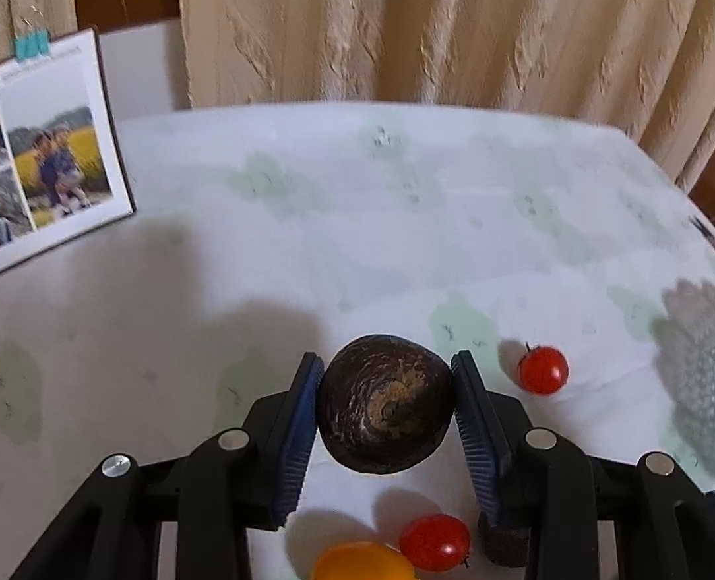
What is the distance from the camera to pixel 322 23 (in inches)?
16.72

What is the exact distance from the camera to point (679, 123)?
0.639m

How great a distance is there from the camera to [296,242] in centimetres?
26.4

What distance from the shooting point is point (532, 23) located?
459 millimetres

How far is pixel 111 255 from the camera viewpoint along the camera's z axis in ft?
0.792

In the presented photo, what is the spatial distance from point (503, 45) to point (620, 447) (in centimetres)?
58.0

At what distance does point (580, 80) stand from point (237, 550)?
84.5 centimetres

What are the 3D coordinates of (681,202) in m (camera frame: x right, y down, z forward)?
(0.392, -0.100, 0.368)

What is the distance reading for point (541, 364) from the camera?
199mm

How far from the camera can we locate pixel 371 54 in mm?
567

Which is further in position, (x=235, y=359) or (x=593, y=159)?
(x=593, y=159)

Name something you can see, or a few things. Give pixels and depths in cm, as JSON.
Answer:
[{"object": "dark round fruit", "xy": [385, 405], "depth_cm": 10.8}, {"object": "bench", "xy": [326, 220], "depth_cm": 27.9}]

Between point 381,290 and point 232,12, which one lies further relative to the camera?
point 232,12

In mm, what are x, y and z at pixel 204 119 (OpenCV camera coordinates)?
(-136, -146, 315)

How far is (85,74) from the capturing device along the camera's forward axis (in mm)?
197

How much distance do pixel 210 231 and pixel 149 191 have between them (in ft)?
0.248

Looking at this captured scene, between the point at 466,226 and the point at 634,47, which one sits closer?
the point at 466,226

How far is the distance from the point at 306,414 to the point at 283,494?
29 mm
